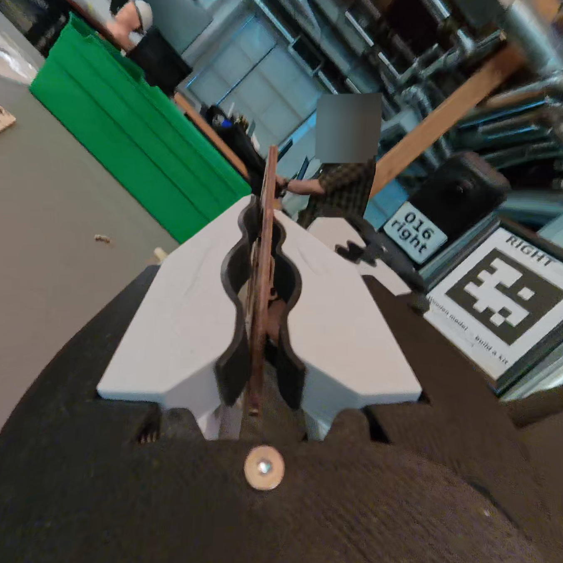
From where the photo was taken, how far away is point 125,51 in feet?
8.796

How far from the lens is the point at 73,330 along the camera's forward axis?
0.655 ft

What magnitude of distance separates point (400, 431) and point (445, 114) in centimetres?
314.3

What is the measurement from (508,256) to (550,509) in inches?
32.14

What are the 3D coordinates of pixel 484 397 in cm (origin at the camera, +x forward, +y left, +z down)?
(6.9, -3.9, 2.1)

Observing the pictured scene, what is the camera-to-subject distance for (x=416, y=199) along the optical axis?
0.244m

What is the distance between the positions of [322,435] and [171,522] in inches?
2.03

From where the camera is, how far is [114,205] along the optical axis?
0.349 metres

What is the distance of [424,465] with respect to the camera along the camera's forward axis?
0.182 ft

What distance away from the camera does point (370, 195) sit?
2.739 meters

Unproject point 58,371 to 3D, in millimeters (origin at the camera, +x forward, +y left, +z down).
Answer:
(69, 45, 17)

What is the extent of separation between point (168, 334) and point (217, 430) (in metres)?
0.186

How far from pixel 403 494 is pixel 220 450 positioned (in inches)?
1.08

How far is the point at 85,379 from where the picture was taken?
0.224 ft

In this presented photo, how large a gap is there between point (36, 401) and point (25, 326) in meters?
0.142

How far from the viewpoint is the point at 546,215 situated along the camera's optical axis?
2.996 meters

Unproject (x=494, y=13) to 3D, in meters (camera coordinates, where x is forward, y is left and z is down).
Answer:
(1.994, -1.379, -1.739)

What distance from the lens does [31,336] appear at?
0.574ft
